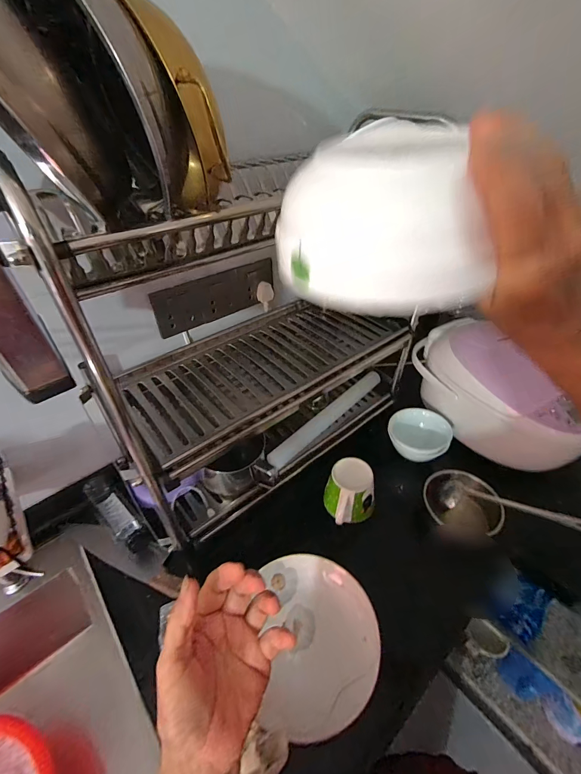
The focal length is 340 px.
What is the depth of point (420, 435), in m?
0.66
